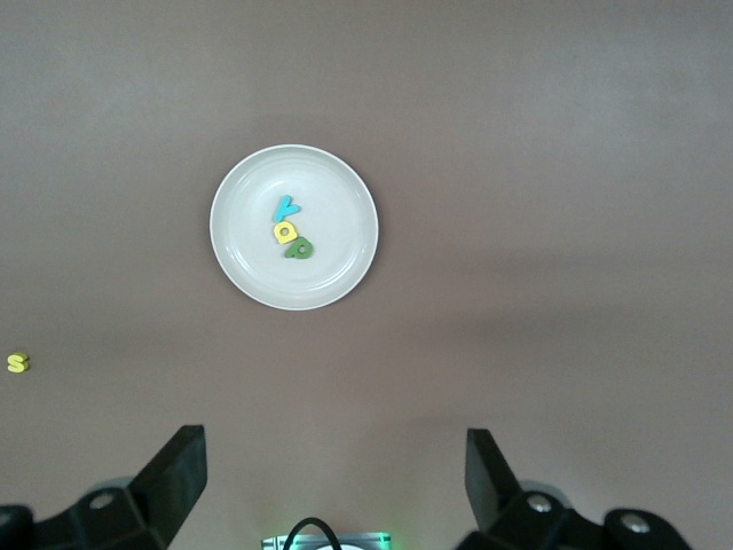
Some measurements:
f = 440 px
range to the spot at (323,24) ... 494 millimeters
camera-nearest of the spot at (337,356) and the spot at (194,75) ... the spot at (194,75)
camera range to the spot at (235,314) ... 575 millimeters
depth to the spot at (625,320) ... 605 millimeters
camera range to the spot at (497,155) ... 541 millimeters
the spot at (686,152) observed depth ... 553 millimeters
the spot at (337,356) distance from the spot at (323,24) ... 404 millimeters
